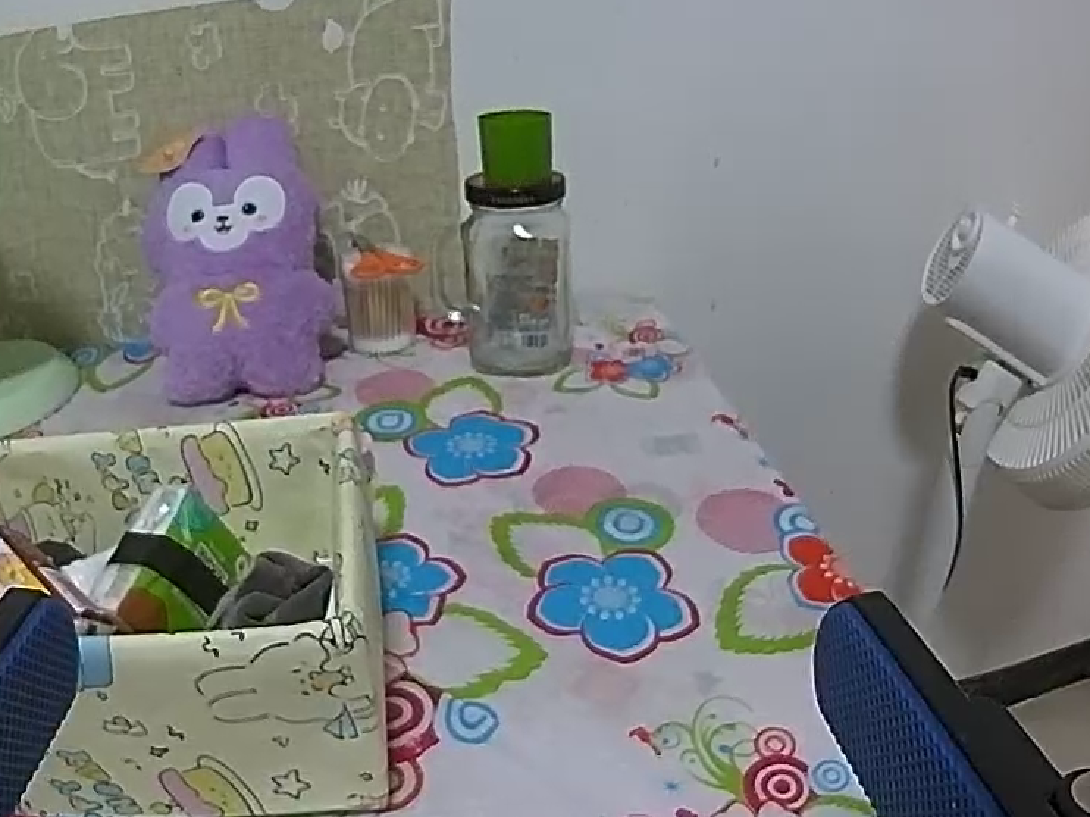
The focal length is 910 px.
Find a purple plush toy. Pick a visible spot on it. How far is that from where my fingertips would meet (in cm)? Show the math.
Where the fingertips would meet: pixel (452, 592), depth: about 12.9 cm
Purple plush toy: pixel (240, 263), depth: about 64.0 cm
Ahead = object depth - fingertip depth = 64.0 - 12.9 = 51.1 cm
Right of the fingertips: about -14.8 cm
Down from the fingertips: about -9.3 cm
Distance = sqrt(ahead^2 + right^2 + down^2) = sqrt(51.1^2 + (-14.8)^2 + (-9.3)^2) = 54.0 cm
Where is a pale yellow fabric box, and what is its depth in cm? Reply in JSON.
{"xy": [218, 719], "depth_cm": 28.1}
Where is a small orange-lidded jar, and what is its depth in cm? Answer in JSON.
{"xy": [382, 300], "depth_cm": 69.7}
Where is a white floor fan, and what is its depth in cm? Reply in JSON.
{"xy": [1077, 351], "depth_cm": 63.2}
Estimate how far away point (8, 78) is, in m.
0.683
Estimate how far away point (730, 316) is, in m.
0.815
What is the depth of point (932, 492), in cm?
91.6
